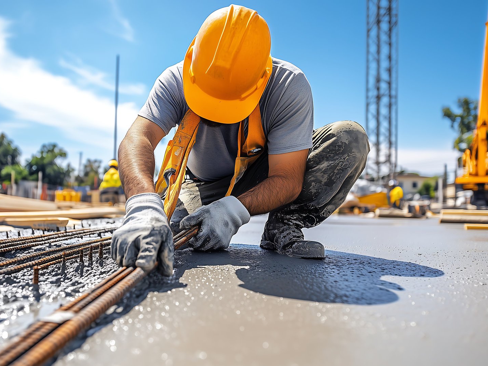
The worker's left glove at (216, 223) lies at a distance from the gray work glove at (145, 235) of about 29.4 cm.
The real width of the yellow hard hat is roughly 21.8 cm.
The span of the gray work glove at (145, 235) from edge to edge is 12.5 cm.
